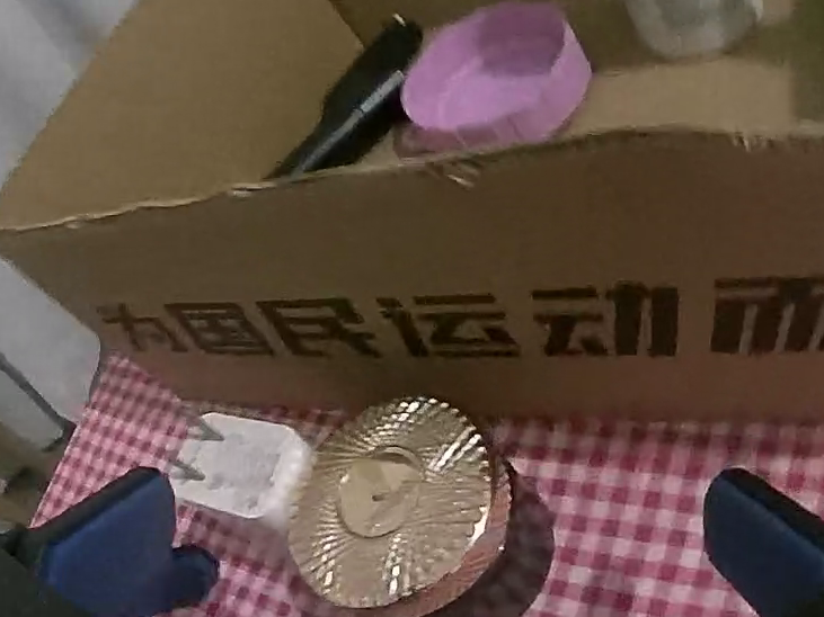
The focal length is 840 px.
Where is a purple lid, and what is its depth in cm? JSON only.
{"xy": [496, 78], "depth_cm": 35.4}
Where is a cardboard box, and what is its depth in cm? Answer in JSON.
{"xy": [809, 220], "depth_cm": 14.6}
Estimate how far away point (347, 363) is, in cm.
25.4
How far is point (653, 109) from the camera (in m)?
0.31
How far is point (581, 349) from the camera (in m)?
0.21
